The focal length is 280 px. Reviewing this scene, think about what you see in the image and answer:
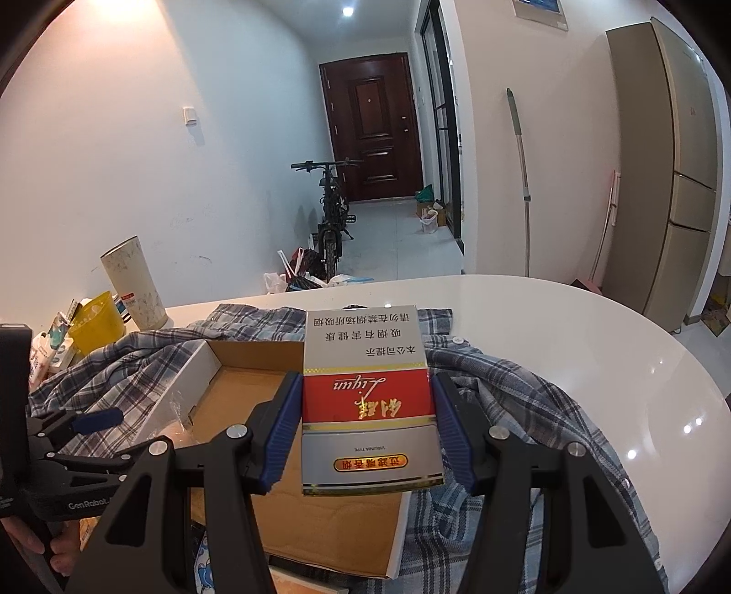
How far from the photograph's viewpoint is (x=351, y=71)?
279.9 cm

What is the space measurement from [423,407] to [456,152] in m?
2.38

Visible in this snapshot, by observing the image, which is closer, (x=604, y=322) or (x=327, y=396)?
(x=327, y=396)

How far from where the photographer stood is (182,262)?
0.96 m

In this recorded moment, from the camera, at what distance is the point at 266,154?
1.66 meters

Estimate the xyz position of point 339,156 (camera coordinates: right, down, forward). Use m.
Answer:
(-0.345, -2.057, 3.511)

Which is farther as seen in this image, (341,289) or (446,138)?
(446,138)

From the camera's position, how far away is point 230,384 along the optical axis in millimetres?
274

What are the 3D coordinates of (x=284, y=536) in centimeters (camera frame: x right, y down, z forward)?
(-5.6, 16.1, 14.1)

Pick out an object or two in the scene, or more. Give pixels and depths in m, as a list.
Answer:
- tall pale canister (135,288): 0.354 m

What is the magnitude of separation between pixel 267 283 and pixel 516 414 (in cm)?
164.0

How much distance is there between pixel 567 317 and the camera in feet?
0.97

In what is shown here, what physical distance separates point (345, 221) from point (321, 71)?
2596mm

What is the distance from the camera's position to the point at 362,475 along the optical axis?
9.3 centimetres

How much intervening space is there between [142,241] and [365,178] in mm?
3399

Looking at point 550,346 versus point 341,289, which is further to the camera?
point 341,289

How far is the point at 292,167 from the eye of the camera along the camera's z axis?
1.69 m

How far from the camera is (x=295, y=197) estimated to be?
2.21 m
